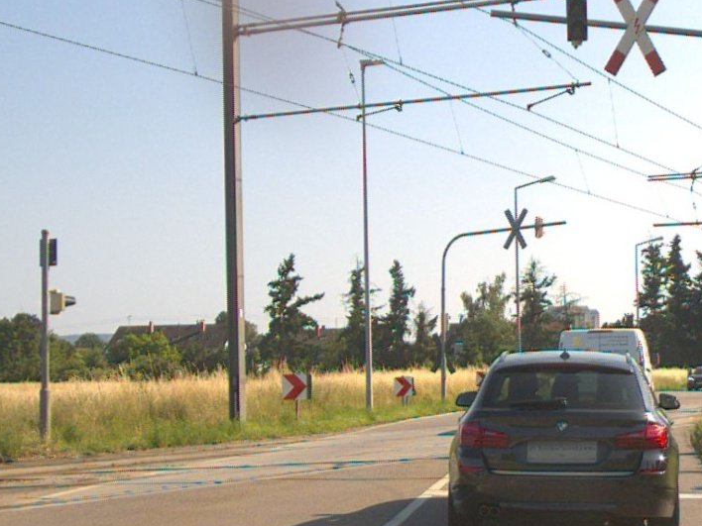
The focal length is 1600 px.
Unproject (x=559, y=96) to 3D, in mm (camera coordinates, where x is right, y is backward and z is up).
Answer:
(3640, -27889, 2781)

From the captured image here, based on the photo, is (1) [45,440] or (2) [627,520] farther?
(1) [45,440]

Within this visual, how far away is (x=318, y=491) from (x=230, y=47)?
1592cm

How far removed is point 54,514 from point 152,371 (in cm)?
1853

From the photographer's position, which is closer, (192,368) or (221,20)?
(221,20)

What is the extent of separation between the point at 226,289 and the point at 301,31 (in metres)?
4.88

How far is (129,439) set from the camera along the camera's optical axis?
92.9 feet

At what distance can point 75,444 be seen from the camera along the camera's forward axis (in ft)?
84.8

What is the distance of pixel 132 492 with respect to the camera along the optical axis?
17.3 metres

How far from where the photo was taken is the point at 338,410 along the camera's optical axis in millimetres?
38074

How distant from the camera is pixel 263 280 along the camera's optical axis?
109ft

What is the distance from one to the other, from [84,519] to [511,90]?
16.0m

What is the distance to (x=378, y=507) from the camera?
15219 mm

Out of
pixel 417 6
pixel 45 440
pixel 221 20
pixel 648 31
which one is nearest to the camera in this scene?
pixel 648 31

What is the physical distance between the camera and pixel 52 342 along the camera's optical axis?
1000 inches

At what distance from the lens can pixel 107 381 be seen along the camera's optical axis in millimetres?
29809

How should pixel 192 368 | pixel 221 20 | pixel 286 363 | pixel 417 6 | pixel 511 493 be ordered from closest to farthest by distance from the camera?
pixel 511 493 → pixel 417 6 → pixel 221 20 → pixel 192 368 → pixel 286 363

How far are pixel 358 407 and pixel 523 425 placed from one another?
29750 millimetres

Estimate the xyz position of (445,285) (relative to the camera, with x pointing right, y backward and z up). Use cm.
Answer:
(302, -5132, -70)

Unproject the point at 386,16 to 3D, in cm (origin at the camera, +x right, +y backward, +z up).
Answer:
(67, -2972, 431)

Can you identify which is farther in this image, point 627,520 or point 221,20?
point 221,20

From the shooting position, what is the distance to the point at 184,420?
31388 mm

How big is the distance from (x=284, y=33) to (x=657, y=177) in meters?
24.8
